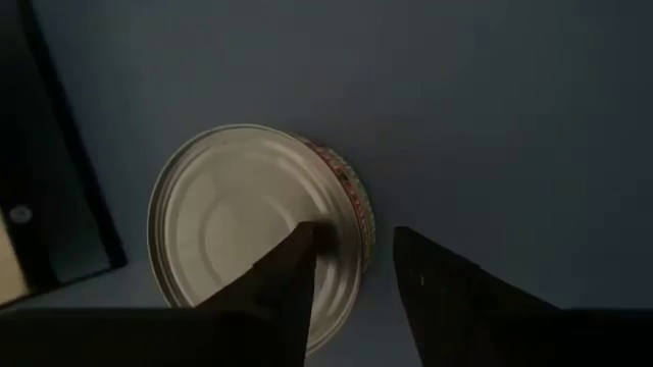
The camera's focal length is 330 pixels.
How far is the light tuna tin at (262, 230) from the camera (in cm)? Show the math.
True span: about 8.5 cm
Edge pixels: (153, 191), (365, 268)
Span in pixels = sqrt((365 - 153)^2 + (268 - 191)^2) = 226 px
Distance = focal length * true span / span in pixels = 330 * 8.5 / 226 = 12.4 cm
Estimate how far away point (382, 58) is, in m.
0.126
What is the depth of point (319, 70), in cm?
13.4
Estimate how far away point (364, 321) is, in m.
0.138
